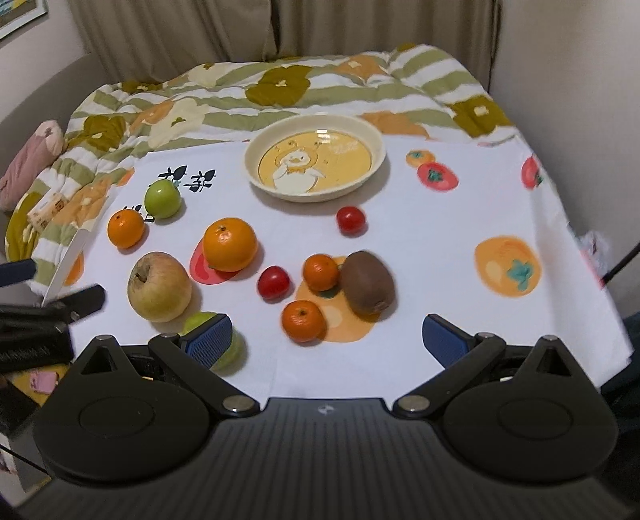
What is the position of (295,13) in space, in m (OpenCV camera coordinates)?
(-0.128, -1.052, 1.039)

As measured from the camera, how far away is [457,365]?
0.07m

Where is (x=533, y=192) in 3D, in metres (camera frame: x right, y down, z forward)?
(0.294, -0.076, 0.341)

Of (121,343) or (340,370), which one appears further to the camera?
(121,343)

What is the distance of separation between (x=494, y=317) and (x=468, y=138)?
2.081 ft

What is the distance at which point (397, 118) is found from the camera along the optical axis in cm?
78.4

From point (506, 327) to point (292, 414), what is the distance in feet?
0.92

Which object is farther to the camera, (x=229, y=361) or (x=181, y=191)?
(x=181, y=191)

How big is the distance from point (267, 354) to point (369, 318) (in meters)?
0.10

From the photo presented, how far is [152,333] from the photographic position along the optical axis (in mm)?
282

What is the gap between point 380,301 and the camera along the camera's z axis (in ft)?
0.85

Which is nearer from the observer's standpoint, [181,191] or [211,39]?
[181,191]

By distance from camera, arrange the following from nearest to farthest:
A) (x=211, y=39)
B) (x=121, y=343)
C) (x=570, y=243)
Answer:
(x=570, y=243) → (x=121, y=343) → (x=211, y=39)

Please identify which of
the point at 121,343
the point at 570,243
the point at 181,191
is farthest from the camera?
the point at 181,191

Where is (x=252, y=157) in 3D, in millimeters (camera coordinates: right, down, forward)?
(-105, -128, 413)

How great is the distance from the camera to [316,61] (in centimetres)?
114.1

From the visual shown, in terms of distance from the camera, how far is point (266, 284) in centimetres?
28.8

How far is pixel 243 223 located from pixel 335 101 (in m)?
0.70

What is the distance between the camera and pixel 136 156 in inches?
34.28

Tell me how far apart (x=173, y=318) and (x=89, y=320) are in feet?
0.52

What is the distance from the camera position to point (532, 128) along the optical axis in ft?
2.95

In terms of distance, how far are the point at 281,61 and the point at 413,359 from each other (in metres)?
1.30

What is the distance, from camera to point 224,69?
1.13 m
